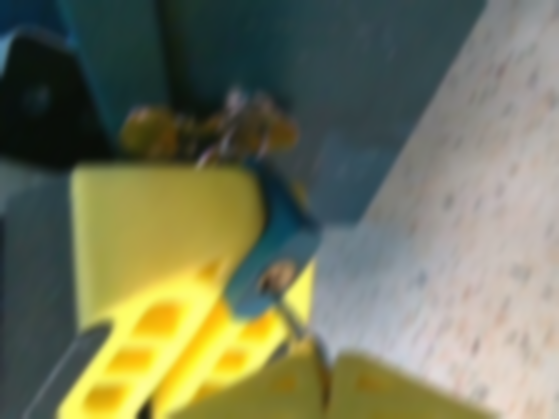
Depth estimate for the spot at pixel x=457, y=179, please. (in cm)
About 15.9 cm.
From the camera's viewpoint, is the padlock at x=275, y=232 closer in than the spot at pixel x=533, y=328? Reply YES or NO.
YES.
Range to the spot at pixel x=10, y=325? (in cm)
About 11.9 cm.
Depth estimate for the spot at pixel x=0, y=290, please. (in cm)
About 14.6 cm.
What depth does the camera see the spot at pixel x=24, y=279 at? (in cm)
About 11.8 cm.
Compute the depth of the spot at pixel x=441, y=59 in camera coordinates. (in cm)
About 11.0 cm.
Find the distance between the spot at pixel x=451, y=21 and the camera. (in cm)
About 10.0 cm.
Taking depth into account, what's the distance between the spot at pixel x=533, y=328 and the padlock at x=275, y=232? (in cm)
About 7.1 cm.
